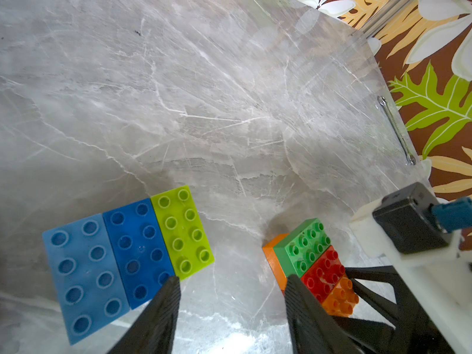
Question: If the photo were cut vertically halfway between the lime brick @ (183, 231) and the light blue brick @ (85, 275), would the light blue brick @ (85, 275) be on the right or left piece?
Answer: left

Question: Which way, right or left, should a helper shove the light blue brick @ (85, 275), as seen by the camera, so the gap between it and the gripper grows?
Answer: left

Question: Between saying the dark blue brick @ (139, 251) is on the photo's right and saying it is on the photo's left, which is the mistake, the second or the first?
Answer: the first

